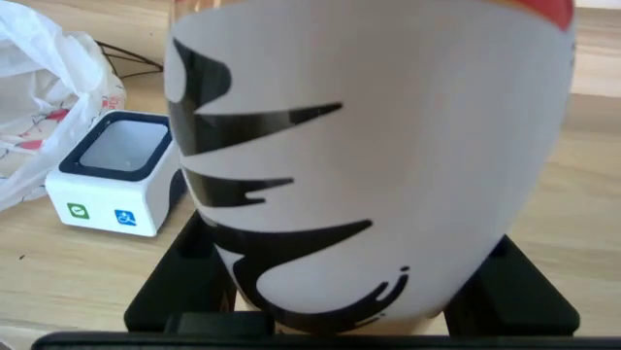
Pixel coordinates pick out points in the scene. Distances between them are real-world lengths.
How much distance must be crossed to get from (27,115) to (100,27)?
0.23 metres

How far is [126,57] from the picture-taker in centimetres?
61.8

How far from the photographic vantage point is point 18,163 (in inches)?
15.32

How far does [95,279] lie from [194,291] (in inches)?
10.72

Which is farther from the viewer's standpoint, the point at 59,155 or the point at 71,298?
the point at 59,155

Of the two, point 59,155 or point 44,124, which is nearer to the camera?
point 59,155

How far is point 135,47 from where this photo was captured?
62.9 cm

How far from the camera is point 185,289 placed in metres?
0.07

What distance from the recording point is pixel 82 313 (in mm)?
259

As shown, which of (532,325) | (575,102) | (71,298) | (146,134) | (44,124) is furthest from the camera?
(575,102)

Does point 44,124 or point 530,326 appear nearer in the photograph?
point 530,326

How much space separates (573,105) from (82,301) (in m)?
0.75

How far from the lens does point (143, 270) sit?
288 millimetres

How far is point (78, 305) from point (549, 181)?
53.0cm

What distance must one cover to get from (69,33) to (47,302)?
35.8 cm

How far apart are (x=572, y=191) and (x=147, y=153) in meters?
0.50

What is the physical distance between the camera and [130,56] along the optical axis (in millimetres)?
629

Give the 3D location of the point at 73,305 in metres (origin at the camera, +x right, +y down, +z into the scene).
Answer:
(-0.193, 0.109, 0.263)

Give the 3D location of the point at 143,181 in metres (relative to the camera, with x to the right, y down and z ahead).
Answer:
(-0.146, 0.007, 0.284)

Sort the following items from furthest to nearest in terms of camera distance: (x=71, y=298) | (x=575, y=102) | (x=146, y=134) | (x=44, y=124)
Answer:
(x=575, y=102) → (x=44, y=124) → (x=146, y=134) → (x=71, y=298)

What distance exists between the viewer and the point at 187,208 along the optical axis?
0.34 m

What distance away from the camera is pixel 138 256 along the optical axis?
0.30m

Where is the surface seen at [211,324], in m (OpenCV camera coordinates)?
(-0.019, 0.029, 0.062)
